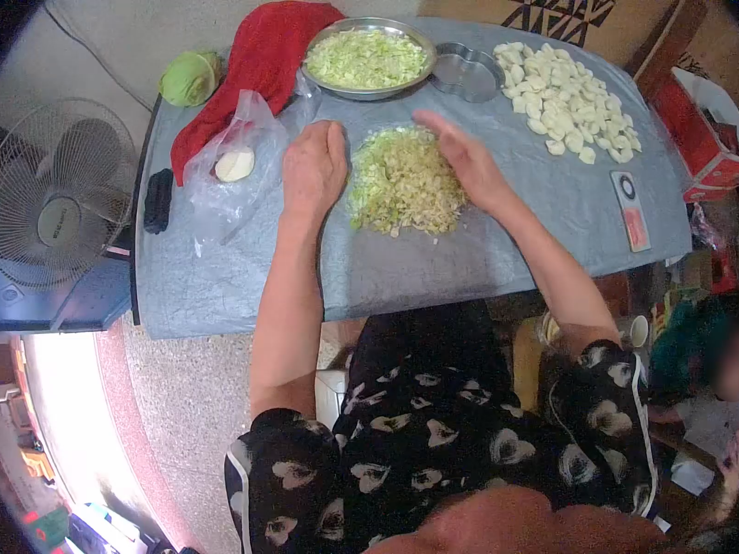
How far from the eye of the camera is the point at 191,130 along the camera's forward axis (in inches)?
13.11

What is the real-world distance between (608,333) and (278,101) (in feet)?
1.909

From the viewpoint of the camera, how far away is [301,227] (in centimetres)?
30.8

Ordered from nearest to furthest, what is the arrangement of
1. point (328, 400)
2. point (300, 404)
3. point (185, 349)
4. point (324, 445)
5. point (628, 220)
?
point (324, 445), point (300, 404), point (628, 220), point (328, 400), point (185, 349)

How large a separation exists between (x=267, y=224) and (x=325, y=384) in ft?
1.454

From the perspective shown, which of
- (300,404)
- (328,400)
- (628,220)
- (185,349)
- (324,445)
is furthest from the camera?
(185,349)

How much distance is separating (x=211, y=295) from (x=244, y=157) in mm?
208

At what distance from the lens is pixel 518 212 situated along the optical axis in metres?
0.301

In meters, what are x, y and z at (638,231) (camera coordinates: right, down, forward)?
(0.504, -0.085, 0.348)

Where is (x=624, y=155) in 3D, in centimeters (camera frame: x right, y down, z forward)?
(51.8, -24.9, 36.1)

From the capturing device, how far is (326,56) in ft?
1.050

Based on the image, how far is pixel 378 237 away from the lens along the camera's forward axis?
1.205ft

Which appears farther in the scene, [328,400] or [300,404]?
[328,400]

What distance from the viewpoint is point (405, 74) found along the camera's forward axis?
1.145 ft

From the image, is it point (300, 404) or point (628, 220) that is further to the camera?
point (628, 220)

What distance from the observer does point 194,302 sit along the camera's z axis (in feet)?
1.188

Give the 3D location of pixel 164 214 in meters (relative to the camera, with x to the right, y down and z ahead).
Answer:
(-0.335, -0.100, 0.367)

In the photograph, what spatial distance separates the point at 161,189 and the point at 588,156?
29.34 inches

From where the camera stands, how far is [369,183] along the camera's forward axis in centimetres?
35.0

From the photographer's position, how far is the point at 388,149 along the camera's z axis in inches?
13.47

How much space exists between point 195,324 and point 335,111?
387 mm

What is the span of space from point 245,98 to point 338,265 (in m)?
0.237

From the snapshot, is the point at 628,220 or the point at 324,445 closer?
the point at 324,445
